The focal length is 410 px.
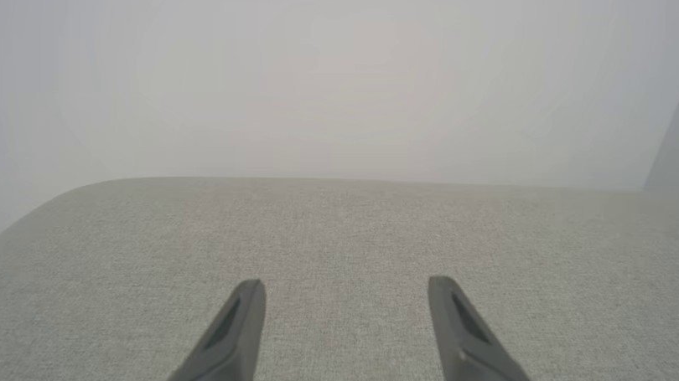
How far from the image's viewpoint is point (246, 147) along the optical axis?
29.12 inches

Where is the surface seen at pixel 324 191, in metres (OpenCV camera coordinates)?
(-0.016, 0.001, 0.487)

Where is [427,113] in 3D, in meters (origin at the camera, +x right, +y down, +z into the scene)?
(0.149, -0.129, 0.708)

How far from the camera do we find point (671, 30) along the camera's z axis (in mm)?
644

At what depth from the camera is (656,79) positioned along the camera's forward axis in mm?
673

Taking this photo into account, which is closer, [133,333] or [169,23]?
[133,333]

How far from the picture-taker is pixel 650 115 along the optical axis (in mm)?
697

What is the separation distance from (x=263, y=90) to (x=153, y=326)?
0.495m

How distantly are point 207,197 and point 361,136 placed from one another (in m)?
0.335

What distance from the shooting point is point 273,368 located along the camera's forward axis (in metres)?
0.242

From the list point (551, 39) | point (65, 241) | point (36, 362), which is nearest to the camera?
point (36, 362)

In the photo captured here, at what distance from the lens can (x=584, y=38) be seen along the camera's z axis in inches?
25.75

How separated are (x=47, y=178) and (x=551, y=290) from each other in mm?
850

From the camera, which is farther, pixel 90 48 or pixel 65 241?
pixel 90 48

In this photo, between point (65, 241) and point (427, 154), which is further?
point (427, 154)

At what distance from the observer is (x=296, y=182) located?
512mm

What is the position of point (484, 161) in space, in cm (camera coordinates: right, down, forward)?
(26.2, -5.3, 73.8)

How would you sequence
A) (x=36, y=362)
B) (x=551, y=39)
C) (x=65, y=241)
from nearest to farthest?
(x=36, y=362), (x=65, y=241), (x=551, y=39)

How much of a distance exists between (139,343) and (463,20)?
62.0 centimetres

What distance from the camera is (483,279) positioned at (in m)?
0.314

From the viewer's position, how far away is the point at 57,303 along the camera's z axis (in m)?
0.302

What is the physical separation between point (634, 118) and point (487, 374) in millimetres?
809

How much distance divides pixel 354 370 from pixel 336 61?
54.1 cm
